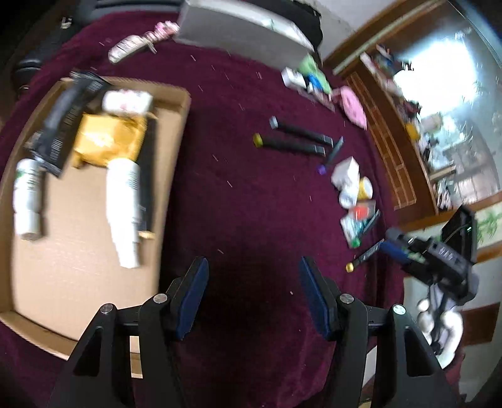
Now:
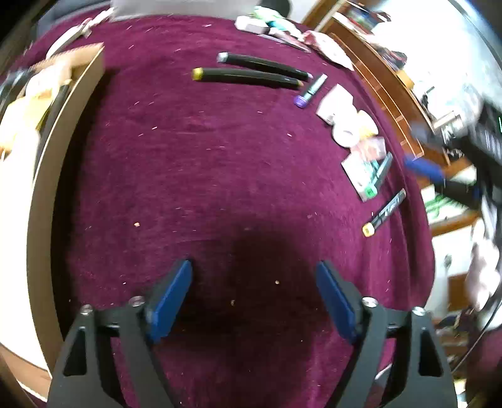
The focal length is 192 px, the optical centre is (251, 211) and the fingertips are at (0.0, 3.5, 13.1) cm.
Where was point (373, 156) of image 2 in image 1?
[364, 215]
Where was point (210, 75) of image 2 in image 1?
[266, 143]
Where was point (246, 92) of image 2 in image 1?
[287, 160]
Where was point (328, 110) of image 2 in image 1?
[339, 177]
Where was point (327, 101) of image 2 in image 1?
[340, 169]
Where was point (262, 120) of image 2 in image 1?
[295, 186]
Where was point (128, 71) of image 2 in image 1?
[204, 120]
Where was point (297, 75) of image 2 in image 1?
[322, 143]
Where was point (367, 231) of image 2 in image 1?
[349, 268]
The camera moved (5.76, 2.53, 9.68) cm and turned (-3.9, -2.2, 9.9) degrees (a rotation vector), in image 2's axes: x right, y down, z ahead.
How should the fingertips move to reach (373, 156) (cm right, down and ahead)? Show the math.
Match in image 1: (364, 215)
Lens distortion: too large to triangulate
Depth by eye ≈ 21.0 cm
Right of the camera ≈ 16.0 cm
Down from the camera ≈ -7.3 cm
From the fingertips = (right, down, depth) - fingertips = (16.0, -7.3, 21.0) - (0.0, 3.5, 13.1) = (16.0, -10.8, 7.9) cm
If I closed now, would that point be between the fingertips? no
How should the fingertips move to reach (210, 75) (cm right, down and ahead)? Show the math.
Match in image 1: (266, 143)
Lens distortion: too large to triangulate
Depth by eye ≈ 16.3 cm
Right of the camera ≈ -4.4 cm
Down from the camera ≈ -14.4 cm
From the fingertips = (right, down, depth) - fingertips = (-4.4, -14.4, 16.3) - (0.0, 3.5, 13.1) = (-4.4, -17.9, 3.2) cm
If I closed now, would that point be between the fingertips? no
